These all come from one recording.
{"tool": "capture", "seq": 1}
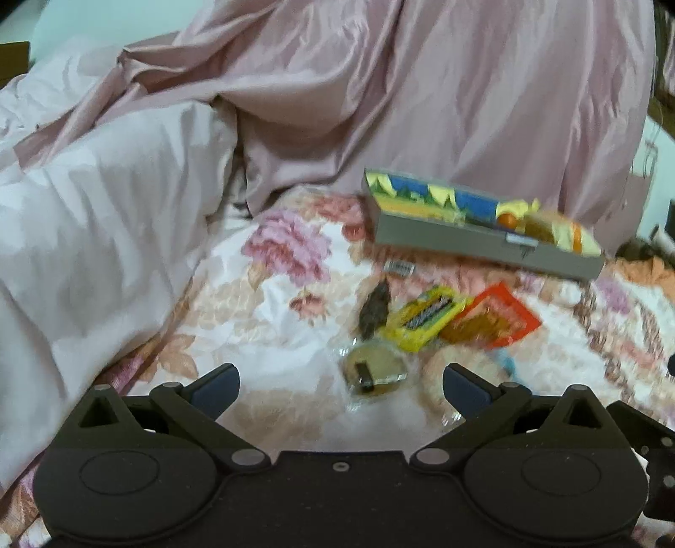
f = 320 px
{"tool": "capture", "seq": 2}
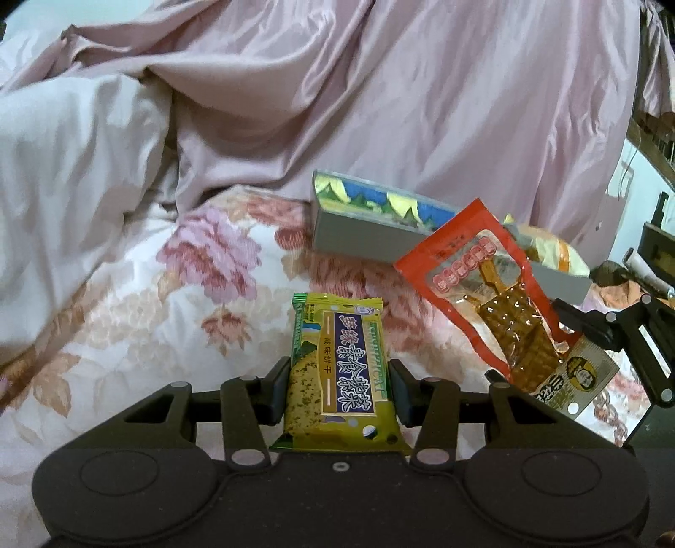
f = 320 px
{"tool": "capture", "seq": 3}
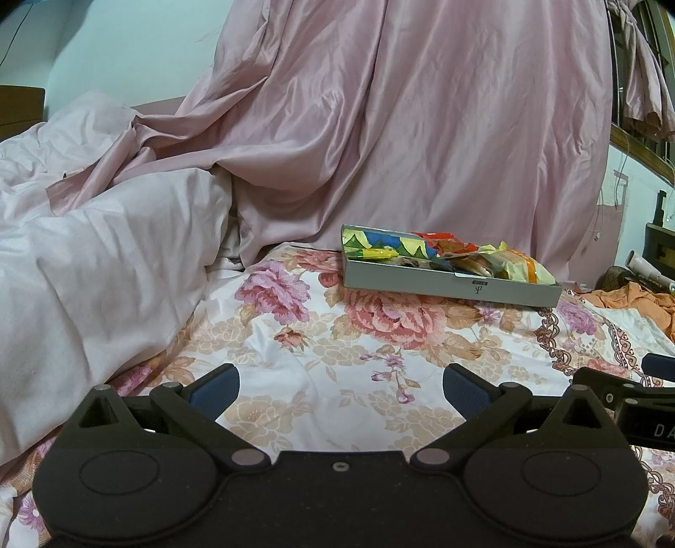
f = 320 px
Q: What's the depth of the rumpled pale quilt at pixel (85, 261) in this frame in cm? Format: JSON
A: {"answer_cm": 18.6}
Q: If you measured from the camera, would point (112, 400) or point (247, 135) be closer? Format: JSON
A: {"answer": "point (112, 400)"}
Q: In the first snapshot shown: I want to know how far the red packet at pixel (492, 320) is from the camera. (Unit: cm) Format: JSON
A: {"answer_cm": 33.2}
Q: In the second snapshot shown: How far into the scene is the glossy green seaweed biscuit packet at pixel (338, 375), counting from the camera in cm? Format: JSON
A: {"answer_cm": 12.5}
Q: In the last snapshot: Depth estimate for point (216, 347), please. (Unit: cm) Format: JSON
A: {"answer_cm": 34.9}
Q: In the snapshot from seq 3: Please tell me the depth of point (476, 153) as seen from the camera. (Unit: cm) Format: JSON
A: {"answer_cm": 63.6}
